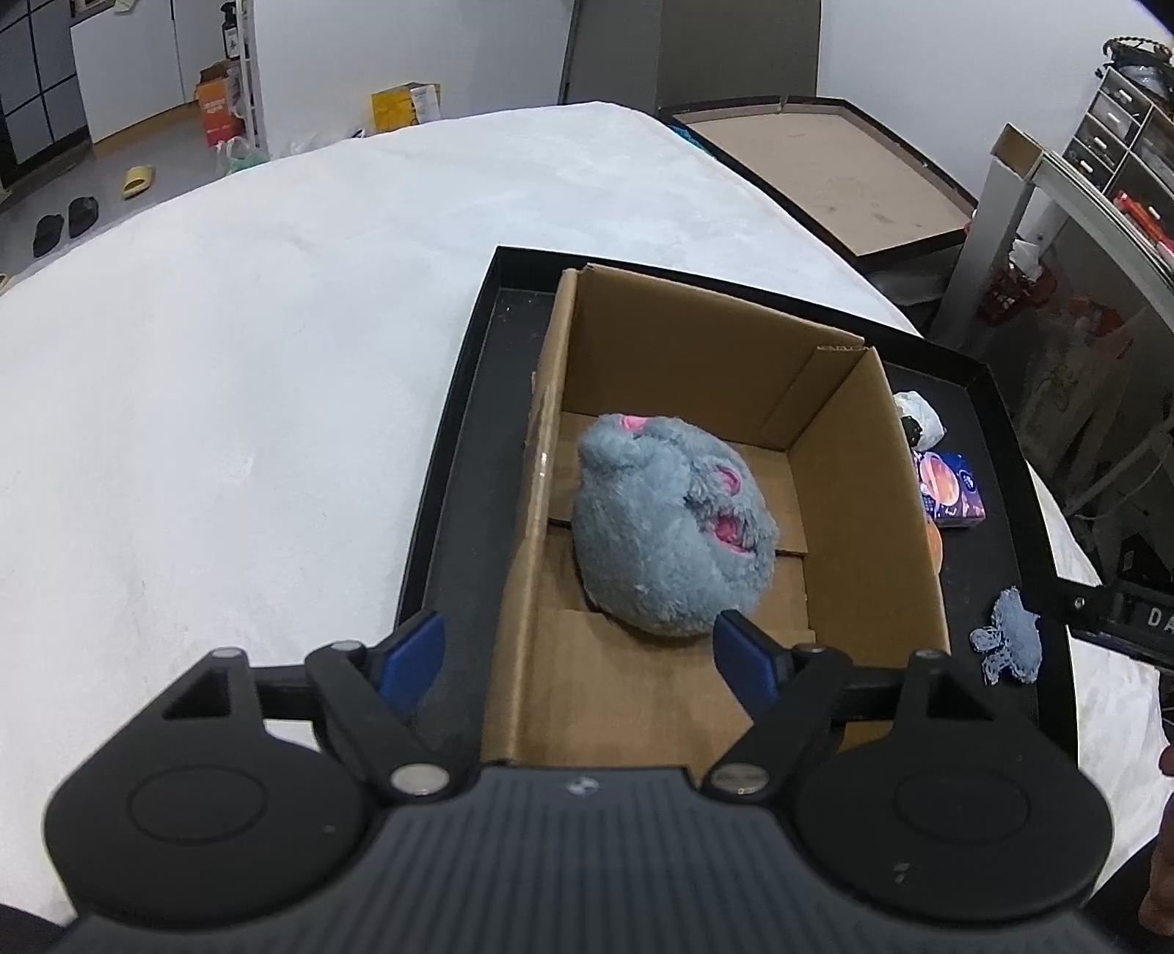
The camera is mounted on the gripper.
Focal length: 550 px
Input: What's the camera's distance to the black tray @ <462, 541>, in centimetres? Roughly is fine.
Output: ~25 cm
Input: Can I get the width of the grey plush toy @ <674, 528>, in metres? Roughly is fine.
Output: ~0.08 m
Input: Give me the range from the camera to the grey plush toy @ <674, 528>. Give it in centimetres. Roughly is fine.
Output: ~19 cm
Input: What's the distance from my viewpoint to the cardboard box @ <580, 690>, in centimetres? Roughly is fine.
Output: ~21 cm
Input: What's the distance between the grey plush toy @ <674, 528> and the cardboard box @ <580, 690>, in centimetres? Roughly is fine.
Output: ~8 cm
